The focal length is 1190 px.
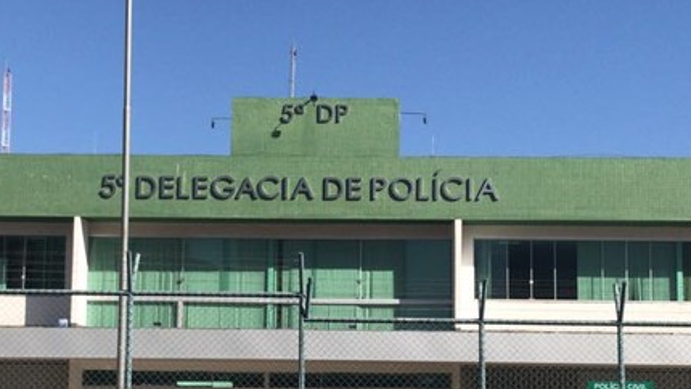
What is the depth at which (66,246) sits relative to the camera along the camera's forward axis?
32.0 metres

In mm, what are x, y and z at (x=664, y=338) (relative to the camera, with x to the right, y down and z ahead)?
(7705, 3481, 28667)

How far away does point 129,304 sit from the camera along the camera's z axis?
1358cm

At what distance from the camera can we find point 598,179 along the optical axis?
31879 millimetres

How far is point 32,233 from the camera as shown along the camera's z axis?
106 feet

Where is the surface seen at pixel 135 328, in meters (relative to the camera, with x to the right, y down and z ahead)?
(-5.05, 3.23, 28.33)

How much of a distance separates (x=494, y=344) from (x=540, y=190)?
19.6ft

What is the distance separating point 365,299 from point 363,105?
217 inches

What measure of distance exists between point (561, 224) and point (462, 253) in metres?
2.81

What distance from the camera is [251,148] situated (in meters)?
33.3

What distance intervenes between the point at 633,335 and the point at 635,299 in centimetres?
394

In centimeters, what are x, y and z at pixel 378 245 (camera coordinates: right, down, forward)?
(90, 140, 3264)

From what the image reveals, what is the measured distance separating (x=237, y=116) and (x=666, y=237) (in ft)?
40.2

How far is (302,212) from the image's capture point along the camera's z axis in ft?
105

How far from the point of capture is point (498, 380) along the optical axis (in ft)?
99.3

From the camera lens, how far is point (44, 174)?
3145 centimetres

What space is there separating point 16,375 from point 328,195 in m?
9.41

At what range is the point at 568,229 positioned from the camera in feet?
107
